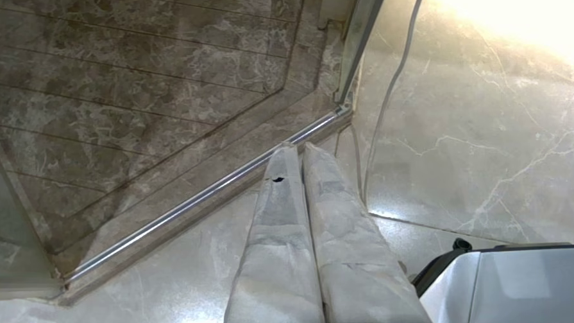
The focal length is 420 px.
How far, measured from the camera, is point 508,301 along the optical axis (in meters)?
0.440

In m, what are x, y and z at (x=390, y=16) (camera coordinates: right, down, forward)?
(0.187, -0.265, 0.783)

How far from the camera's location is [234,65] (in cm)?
73.6

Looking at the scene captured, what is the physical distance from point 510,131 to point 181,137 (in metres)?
0.570

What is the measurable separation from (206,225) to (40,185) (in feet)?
0.905

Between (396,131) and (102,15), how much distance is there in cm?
56.9

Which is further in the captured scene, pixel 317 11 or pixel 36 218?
pixel 317 11

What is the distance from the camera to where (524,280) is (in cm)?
44.7

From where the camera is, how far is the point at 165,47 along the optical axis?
0.738 m

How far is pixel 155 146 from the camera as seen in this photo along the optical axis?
683 millimetres

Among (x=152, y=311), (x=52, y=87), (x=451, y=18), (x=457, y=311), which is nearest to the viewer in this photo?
(x=457, y=311)

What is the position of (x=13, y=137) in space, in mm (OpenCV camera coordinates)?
(-458, -40, 667)

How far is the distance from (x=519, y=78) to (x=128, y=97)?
696 mm

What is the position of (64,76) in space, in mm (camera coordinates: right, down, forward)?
(-390, -148, 709)

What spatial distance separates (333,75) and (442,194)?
27.2 cm

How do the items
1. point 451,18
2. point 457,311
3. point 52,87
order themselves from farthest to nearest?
1. point 451,18
2. point 52,87
3. point 457,311

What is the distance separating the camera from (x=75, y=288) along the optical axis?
592 millimetres

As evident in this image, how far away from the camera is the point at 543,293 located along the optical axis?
0.446 meters

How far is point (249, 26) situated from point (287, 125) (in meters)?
0.207

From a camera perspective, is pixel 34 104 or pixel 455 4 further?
pixel 455 4

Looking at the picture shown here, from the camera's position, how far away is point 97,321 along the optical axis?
0.609m

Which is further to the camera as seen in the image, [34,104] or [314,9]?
[314,9]

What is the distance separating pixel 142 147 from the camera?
2.232 feet
